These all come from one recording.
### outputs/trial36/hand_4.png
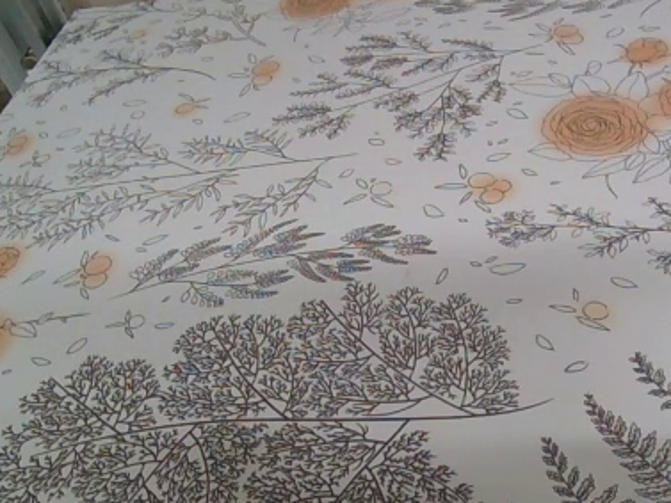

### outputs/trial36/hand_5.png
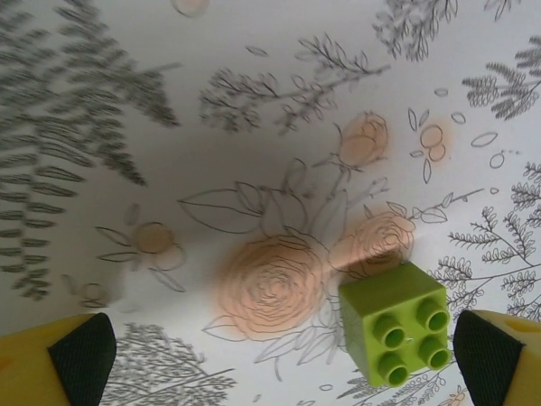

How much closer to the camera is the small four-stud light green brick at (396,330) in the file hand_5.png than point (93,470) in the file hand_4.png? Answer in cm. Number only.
8.6
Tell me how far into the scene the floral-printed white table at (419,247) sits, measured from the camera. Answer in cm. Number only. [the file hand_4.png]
23.5
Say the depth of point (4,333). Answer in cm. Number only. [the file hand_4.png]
24.9
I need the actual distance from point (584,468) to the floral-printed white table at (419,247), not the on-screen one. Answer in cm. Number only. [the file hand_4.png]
9.5
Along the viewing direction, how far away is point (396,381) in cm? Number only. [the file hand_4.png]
19.9
